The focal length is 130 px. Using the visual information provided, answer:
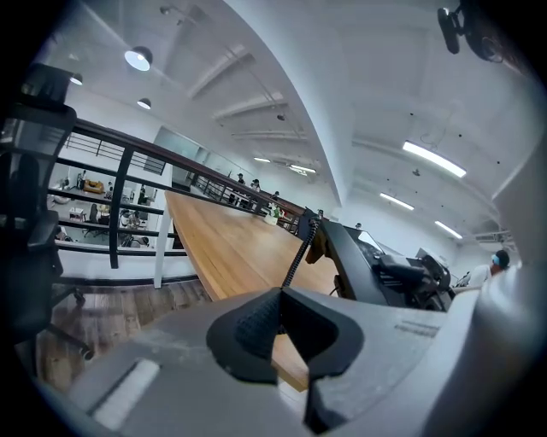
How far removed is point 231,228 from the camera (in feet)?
2.02

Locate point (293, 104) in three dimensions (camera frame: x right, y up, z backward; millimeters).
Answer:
(226, 1468, -1283)

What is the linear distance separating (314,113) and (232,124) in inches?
203.24

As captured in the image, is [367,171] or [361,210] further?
[361,210]

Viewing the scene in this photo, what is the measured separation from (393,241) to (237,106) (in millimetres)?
7806

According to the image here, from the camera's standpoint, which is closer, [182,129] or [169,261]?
[169,261]

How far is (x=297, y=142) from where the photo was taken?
4337 mm

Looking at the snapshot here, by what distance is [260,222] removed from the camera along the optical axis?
1.13m

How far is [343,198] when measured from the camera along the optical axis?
4799mm

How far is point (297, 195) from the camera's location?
599.7cm

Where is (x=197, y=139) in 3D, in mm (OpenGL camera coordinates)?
(-3584, 3753, -4790)

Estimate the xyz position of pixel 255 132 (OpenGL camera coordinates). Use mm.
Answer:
(-840, 3834, -4896)

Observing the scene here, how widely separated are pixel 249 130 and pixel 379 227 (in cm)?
689.0

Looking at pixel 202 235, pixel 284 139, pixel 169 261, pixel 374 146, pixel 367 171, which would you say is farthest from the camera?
pixel 284 139

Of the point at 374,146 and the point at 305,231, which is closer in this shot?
the point at 305,231

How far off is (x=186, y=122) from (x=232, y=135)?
2313 mm

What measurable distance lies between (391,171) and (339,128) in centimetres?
241.5

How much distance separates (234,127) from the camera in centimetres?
514.1

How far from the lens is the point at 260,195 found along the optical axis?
1371 mm

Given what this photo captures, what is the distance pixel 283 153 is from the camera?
18.727ft

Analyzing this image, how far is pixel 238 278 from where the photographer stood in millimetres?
299

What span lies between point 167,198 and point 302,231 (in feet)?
6.43

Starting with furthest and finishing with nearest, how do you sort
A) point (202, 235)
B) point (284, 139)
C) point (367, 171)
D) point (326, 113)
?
point (284, 139), point (367, 171), point (326, 113), point (202, 235)
